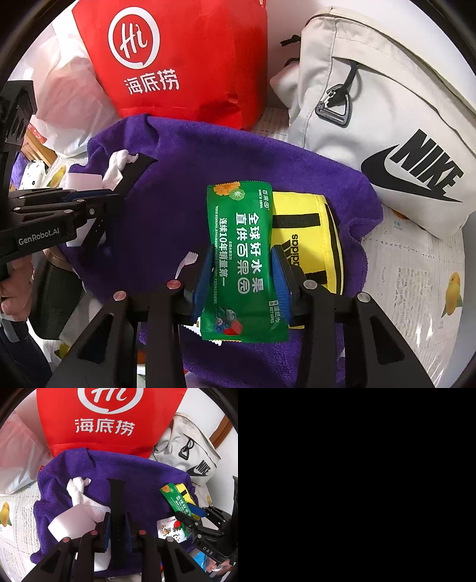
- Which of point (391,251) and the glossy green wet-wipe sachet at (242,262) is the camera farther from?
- Point (391,251)
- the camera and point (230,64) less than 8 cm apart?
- No
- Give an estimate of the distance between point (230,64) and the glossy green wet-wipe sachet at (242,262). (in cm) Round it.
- ~16 cm
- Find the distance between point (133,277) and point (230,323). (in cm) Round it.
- ~11 cm
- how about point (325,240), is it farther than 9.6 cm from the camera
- Yes
